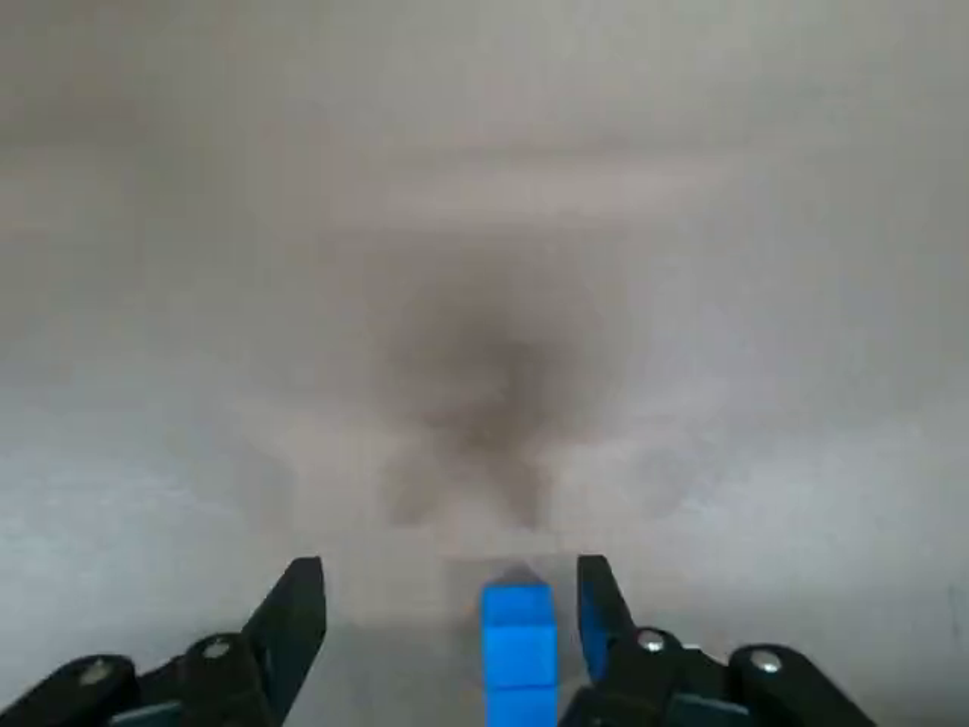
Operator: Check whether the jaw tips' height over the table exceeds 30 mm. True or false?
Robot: false
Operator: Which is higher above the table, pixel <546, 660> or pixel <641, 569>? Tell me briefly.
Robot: It's pixel <546, 660>.
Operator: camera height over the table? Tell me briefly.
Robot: The camera is at 159 mm.
